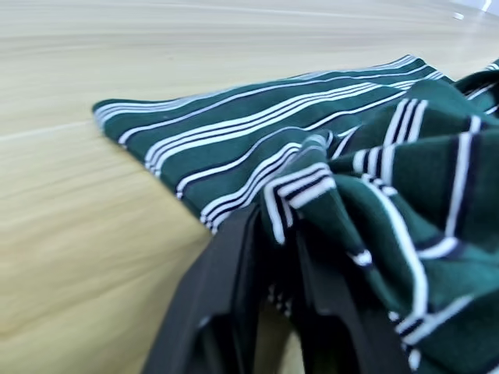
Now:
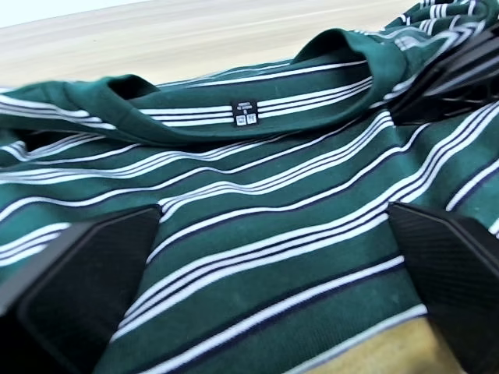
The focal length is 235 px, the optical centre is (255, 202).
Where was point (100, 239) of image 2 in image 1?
on the gripper
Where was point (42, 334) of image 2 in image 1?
on the gripper
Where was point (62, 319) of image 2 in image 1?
on the gripper
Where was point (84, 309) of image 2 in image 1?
on the gripper
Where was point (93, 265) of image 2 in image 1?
on the gripper
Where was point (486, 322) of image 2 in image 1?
on the gripper
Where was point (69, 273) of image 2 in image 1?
on the gripper
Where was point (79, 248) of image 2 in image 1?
on the gripper
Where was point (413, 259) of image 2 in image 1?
on the gripper
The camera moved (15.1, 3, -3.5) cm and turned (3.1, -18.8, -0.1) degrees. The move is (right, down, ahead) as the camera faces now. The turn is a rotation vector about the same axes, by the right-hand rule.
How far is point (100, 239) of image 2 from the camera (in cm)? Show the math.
Match in image 1: it moves with the camera, so can't triangulate
Depth: about 6.2 cm
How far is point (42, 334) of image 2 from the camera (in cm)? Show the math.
Match in image 1: it moves with the camera, so can't triangulate
Depth: about 4.9 cm
